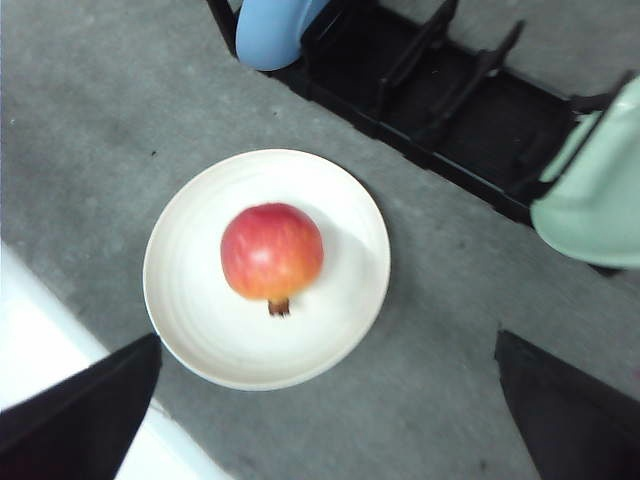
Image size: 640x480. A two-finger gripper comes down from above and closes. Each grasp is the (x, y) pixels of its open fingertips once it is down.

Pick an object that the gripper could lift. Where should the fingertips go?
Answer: [[214, 255], [329, 249]]

